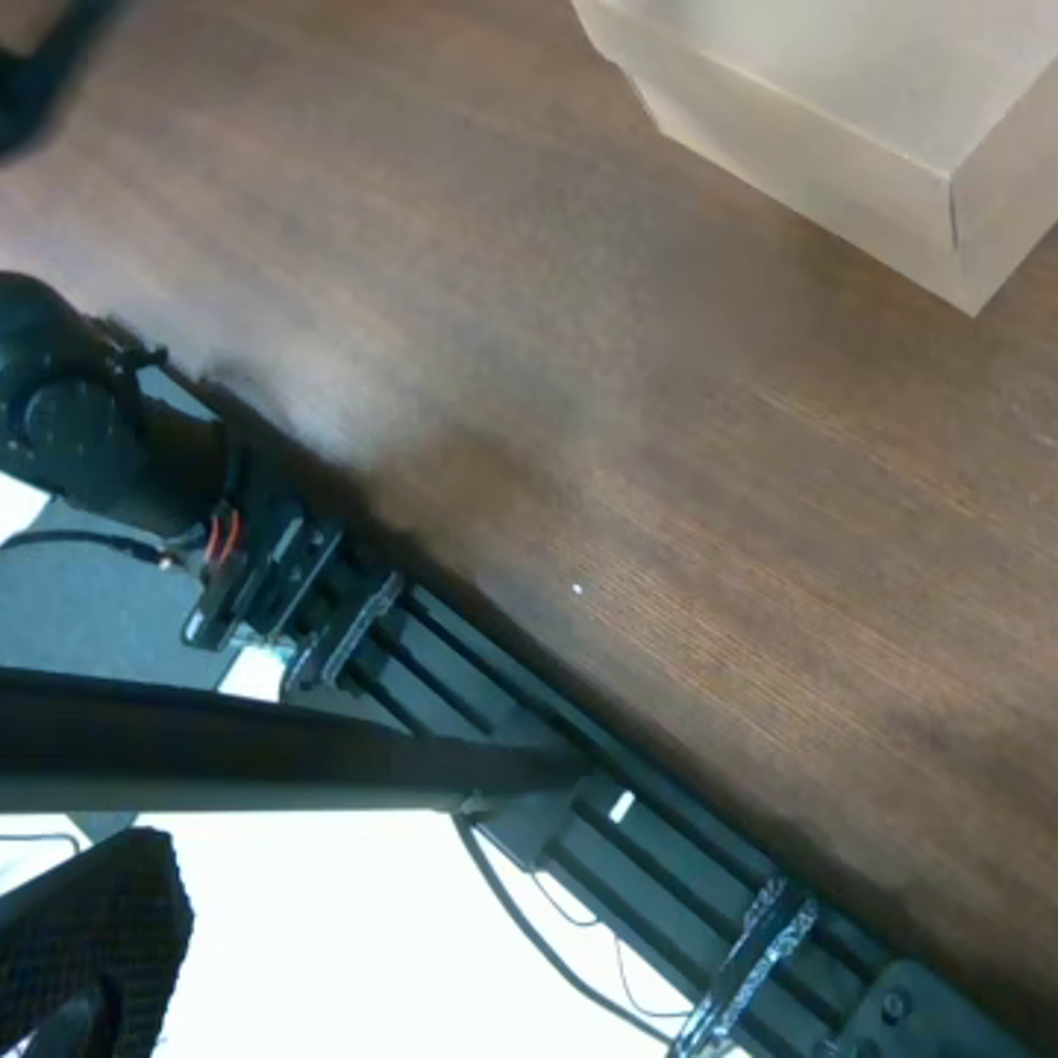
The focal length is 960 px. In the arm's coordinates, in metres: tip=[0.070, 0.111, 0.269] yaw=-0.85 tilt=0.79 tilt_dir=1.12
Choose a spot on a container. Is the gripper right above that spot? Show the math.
Container: at (889, 121)
Where the gripper would land: (930, 828)
Offset right in the picture ≈ 0.015 m (as if seen from straight overhead; perspective puts the point's pixel left of the landing spot)
Offset up in the picture ≈ 0.223 m
Picture right, in the arm's axes = (cos(yaw), sin(yaw)) = (cos(-0.85), sin(-0.85)) = (0.660, -0.751)
Picture up, in the arm's axes = (-sin(yaw), cos(yaw)) = (0.751, 0.660)
Move = offset right · picture right + offset up · picture up = 0.015 · (0.660, -0.751) + 0.223 · (0.751, 0.660) = (0.177, 0.136) m
New position = tip + move = (0.070, 0.111) + (0.177, 0.136) = (0.247, 0.247) m
Length of the move = √(0.177² + 0.136²) = 0.223 m
Lined up (within 0.02 m)? 0.223 ≥ 0.02, so no
